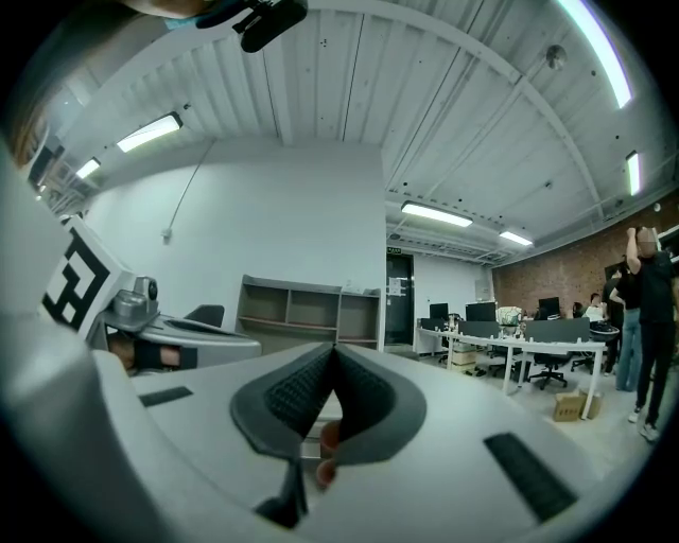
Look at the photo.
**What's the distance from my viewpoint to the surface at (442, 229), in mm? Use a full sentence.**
The surface at (442, 229) lies at roughly 2949 millimetres from the camera.

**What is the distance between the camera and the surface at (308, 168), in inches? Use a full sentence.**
The range from the camera to the surface at (308, 168) is 51.0 inches.

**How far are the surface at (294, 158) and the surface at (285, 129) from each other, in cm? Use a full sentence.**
The distance separating the surface at (294, 158) and the surface at (285, 129) is roughly 29.0 centimetres.

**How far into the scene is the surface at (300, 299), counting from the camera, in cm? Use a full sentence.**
The surface at (300, 299) lies at roughly 103.7 centimetres from the camera.

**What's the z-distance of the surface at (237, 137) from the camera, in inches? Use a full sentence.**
Relative to the camera, the surface at (237, 137) sits at a depth of 52.6 inches.

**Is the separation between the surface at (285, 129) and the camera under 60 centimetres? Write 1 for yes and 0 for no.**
0

